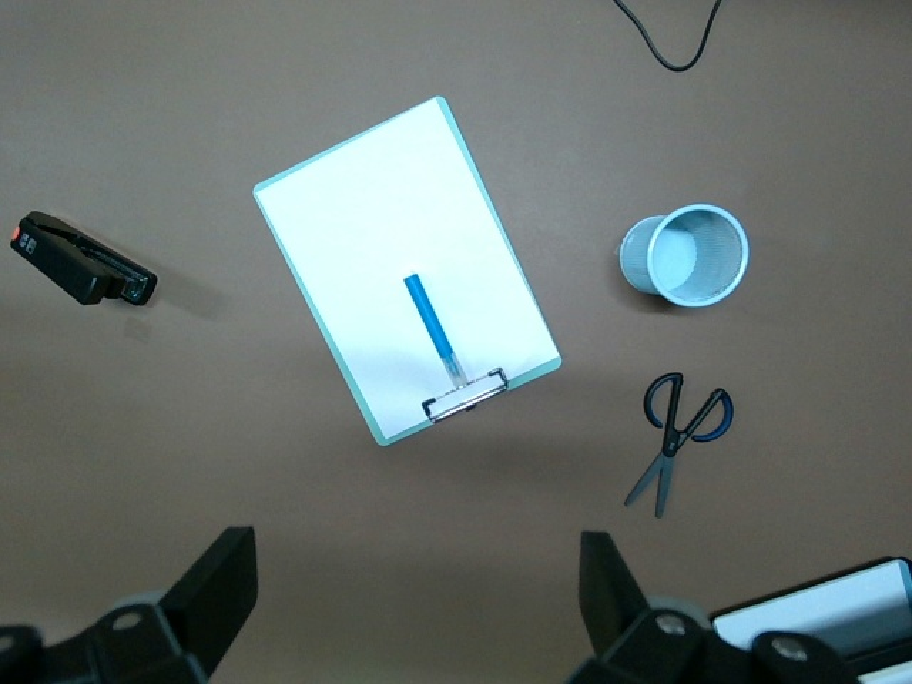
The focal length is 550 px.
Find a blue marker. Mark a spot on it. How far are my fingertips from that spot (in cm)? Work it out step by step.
Where the fingertips would meet: pixel (423, 545), depth ~ 16.4 cm
Blue marker: pixel (413, 281), depth ~ 57.6 cm
Ahead = object depth - fingertip depth = 57.6 - 16.4 = 41.2 cm
Right of the fingertips ~ -3.7 cm
Down from the fingertips ~ -12.5 cm
Straight-line distance = sqrt(ahead**2 + right**2 + down**2) = sqrt(41.2**2 + (-3.7)**2 + (-12.5)**2) = 43.2 cm
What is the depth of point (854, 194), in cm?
56.7
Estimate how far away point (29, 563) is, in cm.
63.8
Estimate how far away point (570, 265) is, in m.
0.583
